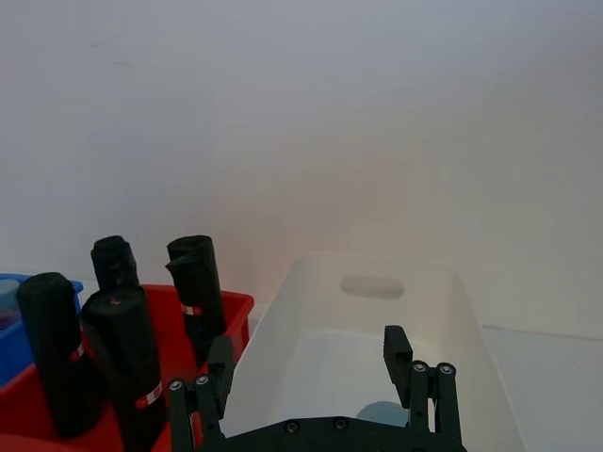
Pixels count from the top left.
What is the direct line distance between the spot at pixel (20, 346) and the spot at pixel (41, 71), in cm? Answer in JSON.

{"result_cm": 38.0}

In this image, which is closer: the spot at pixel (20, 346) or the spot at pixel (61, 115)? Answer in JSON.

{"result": "spot at pixel (20, 346)"}

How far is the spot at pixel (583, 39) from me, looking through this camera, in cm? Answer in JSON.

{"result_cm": 37.6}

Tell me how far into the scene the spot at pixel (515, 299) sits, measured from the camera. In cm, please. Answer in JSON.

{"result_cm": 49.1}

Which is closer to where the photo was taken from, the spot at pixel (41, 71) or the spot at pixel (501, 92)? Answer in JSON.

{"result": "spot at pixel (501, 92)"}

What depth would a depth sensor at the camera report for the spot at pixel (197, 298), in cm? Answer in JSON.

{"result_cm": 39.8}

